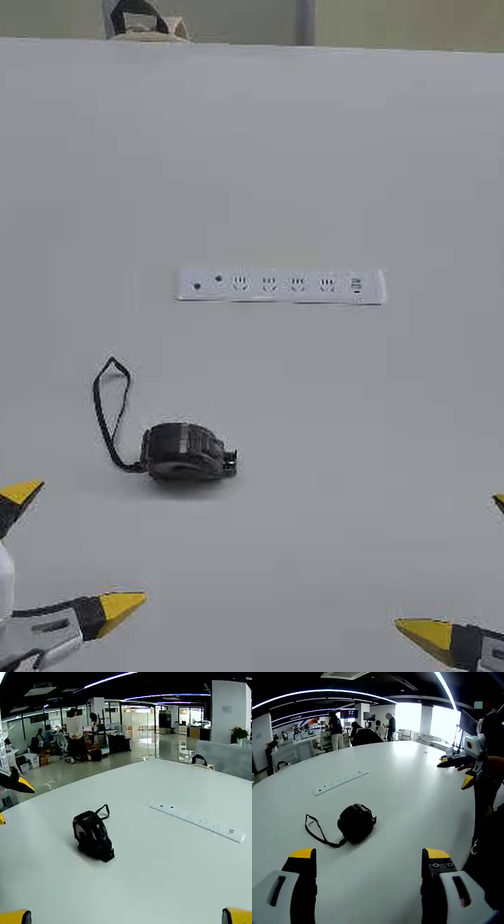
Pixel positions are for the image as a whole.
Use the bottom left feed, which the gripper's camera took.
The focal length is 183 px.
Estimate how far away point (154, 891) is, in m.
0.30
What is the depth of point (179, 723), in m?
5.43
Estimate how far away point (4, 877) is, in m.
0.33
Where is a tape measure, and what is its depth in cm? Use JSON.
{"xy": [92, 833], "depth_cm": 35.5}
